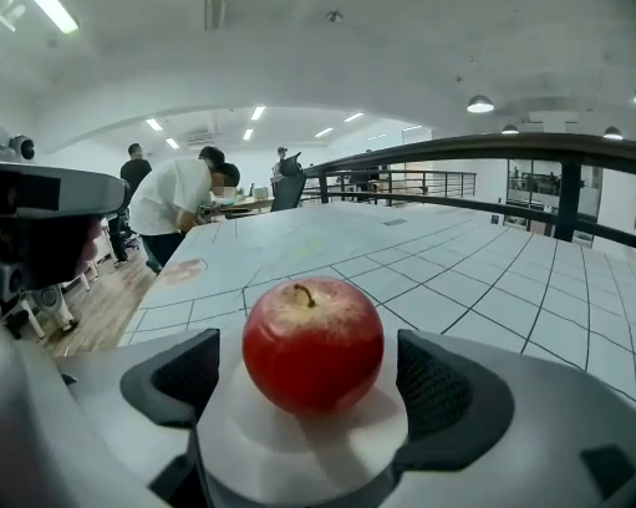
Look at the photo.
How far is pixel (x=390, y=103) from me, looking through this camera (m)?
2.822 m
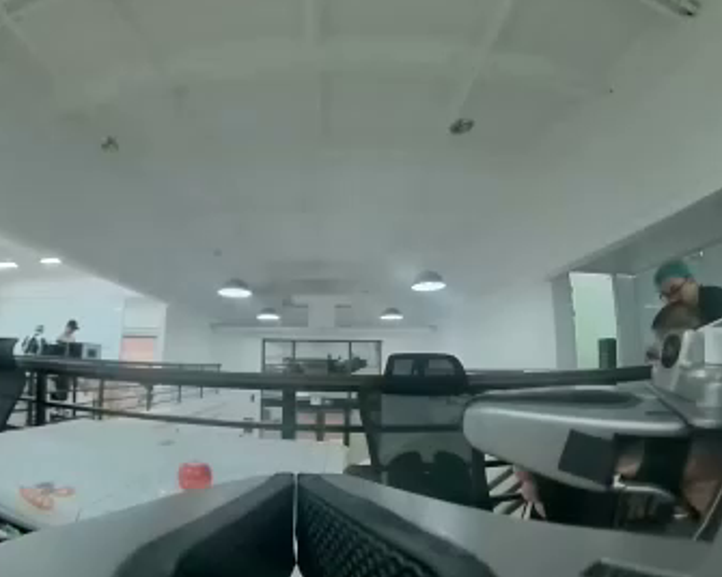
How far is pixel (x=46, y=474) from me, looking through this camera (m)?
0.481 m
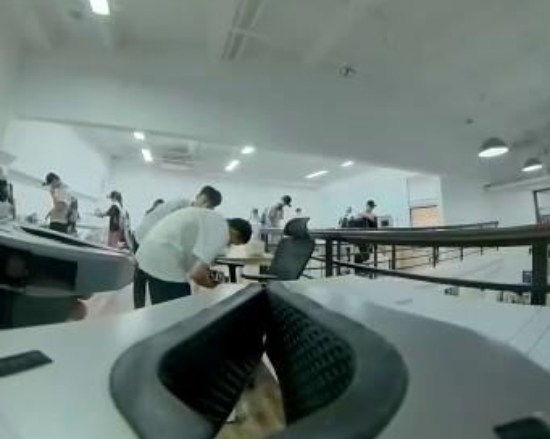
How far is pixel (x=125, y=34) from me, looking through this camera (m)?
2.297 m
